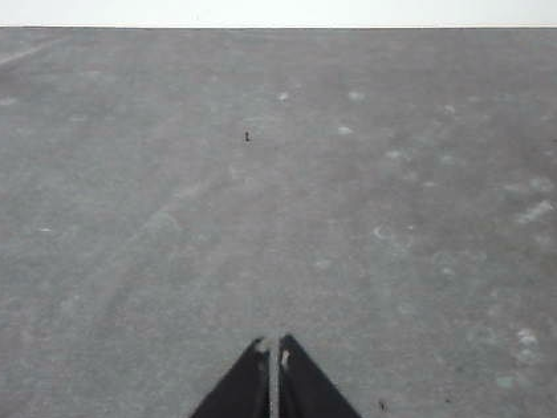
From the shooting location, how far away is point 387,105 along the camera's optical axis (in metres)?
0.523

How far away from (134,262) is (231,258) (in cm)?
5.5

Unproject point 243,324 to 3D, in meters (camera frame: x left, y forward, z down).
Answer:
(0.017, 0.297, 0.057)

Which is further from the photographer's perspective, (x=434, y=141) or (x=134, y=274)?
(x=434, y=141)

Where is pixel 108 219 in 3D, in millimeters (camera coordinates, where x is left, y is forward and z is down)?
(106, 375, 7)

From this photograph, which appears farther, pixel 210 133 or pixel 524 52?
pixel 524 52

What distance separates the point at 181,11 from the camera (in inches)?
27.81

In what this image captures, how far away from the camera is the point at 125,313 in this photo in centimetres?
30.4

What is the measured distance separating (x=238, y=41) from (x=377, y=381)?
49.1 cm

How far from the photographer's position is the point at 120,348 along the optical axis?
285 mm

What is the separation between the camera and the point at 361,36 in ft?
2.249

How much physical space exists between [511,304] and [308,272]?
0.106m

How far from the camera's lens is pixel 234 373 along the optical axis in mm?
106

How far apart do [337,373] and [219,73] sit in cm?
38.8

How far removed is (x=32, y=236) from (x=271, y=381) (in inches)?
7.19

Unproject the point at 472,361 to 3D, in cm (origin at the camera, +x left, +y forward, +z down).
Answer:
(-8.9, 27.8, 7.0)

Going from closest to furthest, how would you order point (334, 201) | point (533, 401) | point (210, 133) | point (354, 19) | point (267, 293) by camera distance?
point (533, 401) < point (267, 293) < point (334, 201) < point (210, 133) < point (354, 19)

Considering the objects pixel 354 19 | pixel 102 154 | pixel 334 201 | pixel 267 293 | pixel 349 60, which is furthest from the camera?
pixel 354 19

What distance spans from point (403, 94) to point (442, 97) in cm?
3.3

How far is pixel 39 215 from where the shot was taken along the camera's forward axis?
1.245 feet

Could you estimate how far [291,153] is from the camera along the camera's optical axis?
44.9 cm

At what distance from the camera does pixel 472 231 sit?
0.365 m

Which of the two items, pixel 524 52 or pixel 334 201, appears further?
pixel 524 52
